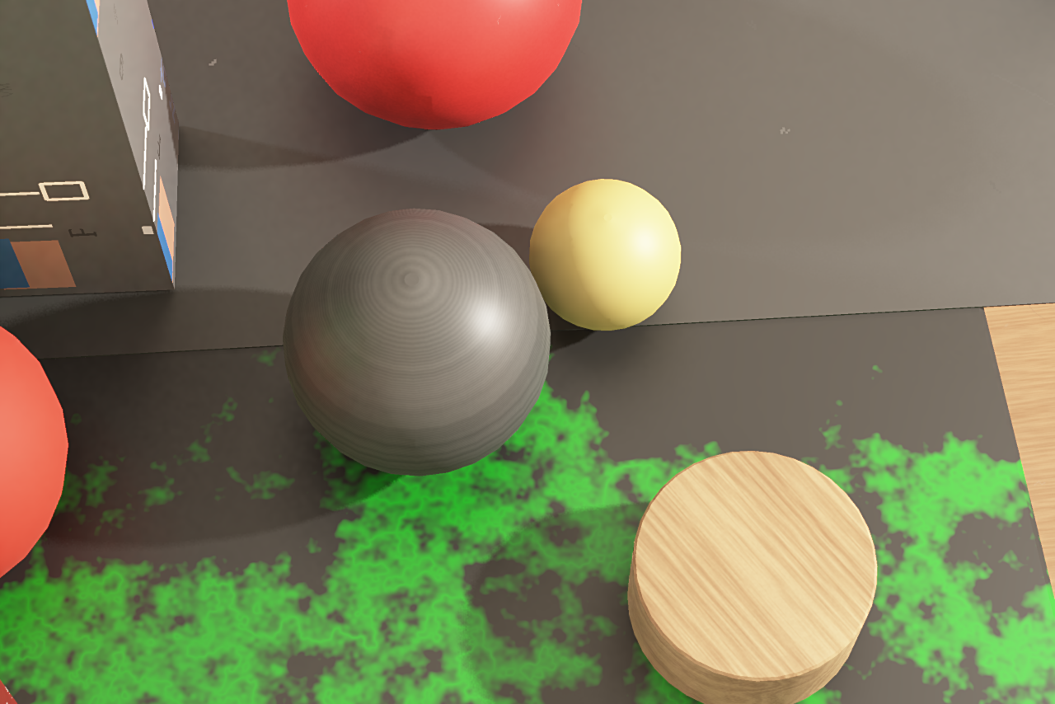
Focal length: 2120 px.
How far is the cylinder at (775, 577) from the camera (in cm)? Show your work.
True span: about 6.0 cm
Edges: (629, 577), (876, 577)
Span in the image = 876 - 629 = 247 px
Depth = focal length * true span / span in the image = 2120 * 6.0 / 247 = 51.5 cm
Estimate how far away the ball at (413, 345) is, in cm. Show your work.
True span: about 6.5 cm
Edges: (323, 436), (511, 247)
Span in the image = sqrt((511 - 323)^2 + (436 - 247)^2) = 267 px
Depth = focal length * true span / span in the image = 2120 * 6.5 / 267 = 51.6 cm
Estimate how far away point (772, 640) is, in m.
0.51
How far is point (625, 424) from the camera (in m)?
0.56
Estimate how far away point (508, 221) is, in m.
0.58
